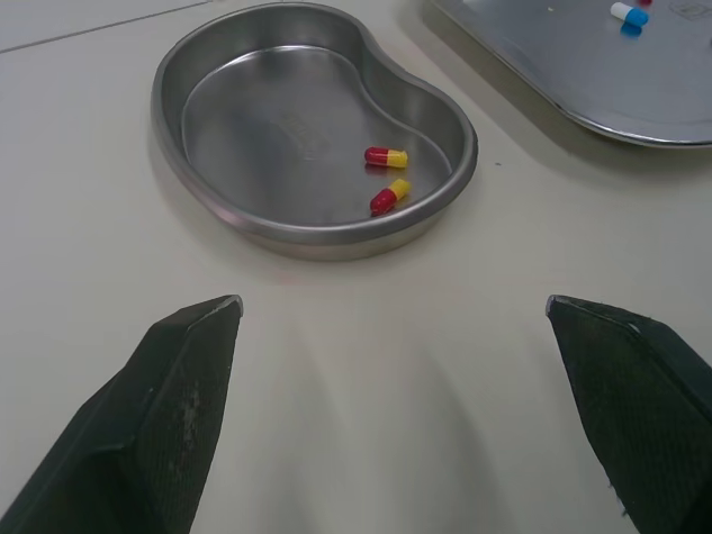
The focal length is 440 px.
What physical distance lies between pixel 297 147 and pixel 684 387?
18.0 cm

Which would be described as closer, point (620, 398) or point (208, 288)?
point (620, 398)

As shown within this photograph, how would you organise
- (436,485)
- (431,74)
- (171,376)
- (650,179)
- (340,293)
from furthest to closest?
(431,74) → (650,179) → (340,293) → (436,485) → (171,376)

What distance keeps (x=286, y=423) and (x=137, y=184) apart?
0.130m

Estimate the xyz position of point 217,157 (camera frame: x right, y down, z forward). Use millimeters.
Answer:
(-64, -50, 204)

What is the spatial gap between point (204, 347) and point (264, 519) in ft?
0.228

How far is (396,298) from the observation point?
0.160 m

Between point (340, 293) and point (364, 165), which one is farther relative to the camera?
point (364, 165)

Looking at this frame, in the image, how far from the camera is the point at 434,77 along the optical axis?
0.237 meters

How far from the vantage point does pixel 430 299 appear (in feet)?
0.525

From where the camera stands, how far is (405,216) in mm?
154

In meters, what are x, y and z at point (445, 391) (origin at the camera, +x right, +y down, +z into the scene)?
(0.029, 0.040, 0.141)

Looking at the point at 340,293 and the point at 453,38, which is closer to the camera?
the point at 340,293

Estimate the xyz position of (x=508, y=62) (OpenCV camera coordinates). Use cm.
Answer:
(7.0, -9.4, 20.1)

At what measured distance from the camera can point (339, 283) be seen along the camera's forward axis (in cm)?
16.5

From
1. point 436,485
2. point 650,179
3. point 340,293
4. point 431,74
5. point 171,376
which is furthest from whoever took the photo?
point 431,74

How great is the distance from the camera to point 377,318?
0.512ft

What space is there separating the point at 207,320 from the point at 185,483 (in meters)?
0.027

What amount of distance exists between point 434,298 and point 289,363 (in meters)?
0.056

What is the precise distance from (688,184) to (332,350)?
6.45 inches

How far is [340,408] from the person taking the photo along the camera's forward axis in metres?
0.138

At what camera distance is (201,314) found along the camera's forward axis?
0.083 m

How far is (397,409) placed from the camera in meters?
0.138
